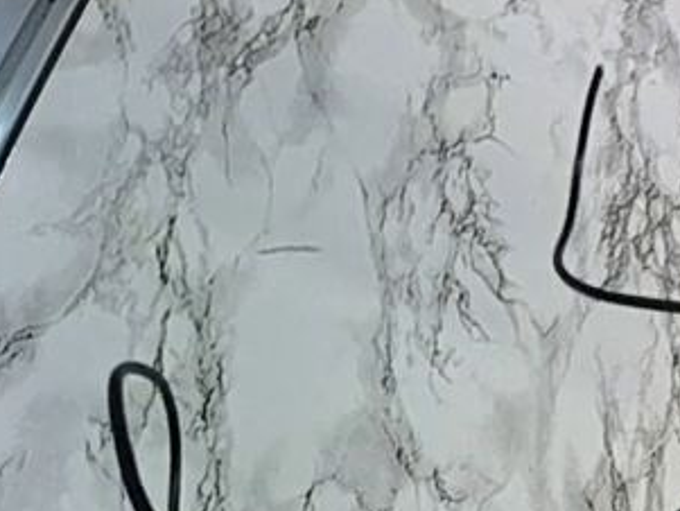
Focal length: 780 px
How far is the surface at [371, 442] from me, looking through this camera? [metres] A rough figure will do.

0.31 metres.

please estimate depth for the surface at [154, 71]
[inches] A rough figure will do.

13 inches.

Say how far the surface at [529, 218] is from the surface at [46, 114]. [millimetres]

242 millimetres.

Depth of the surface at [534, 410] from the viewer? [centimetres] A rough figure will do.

35 centimetres.

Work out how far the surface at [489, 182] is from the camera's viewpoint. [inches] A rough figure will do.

16 inches.

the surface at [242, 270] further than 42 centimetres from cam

No.

